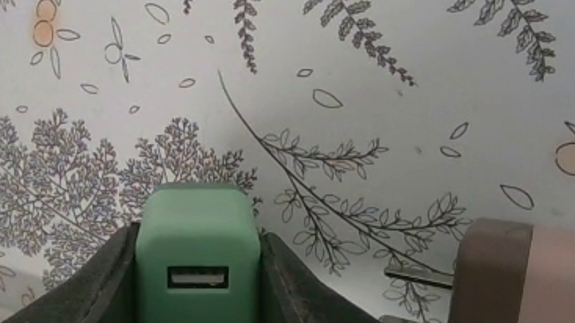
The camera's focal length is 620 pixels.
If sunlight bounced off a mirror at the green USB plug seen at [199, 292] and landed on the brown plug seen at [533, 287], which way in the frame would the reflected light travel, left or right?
right
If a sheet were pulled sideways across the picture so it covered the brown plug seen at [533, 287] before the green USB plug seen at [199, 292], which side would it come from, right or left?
right
